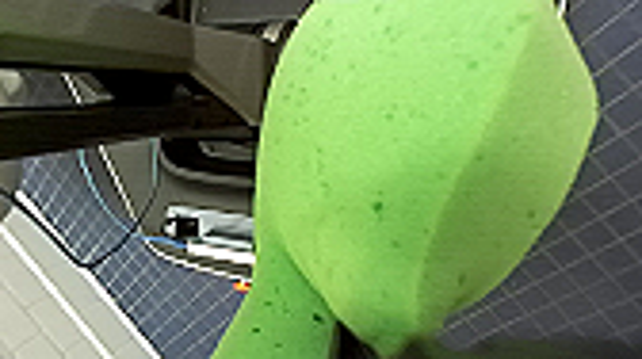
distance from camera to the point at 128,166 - 49.3 cm
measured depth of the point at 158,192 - 48.3 cm
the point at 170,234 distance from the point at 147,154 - 12.0 cm
